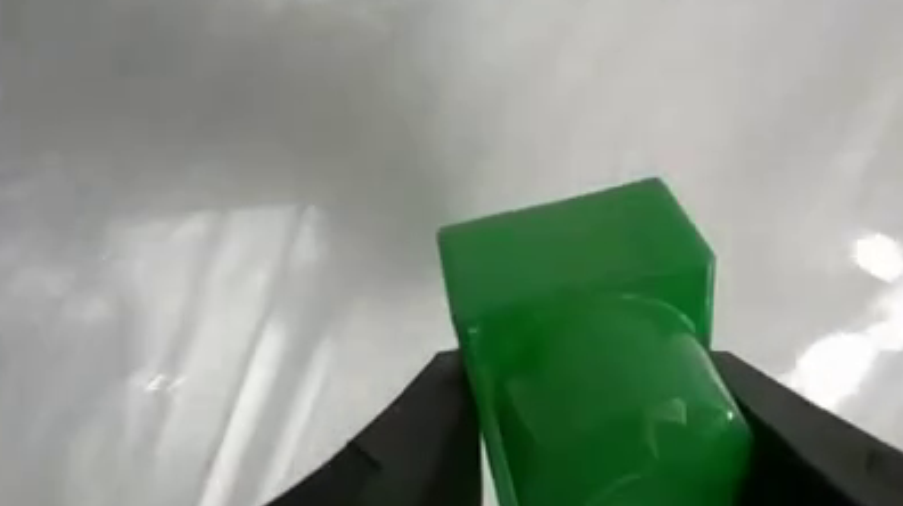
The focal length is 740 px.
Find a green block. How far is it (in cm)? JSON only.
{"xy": [603, 406], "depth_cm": 7.9}
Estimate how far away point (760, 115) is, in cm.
18.3
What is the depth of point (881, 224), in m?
0.218
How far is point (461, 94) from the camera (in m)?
0.149
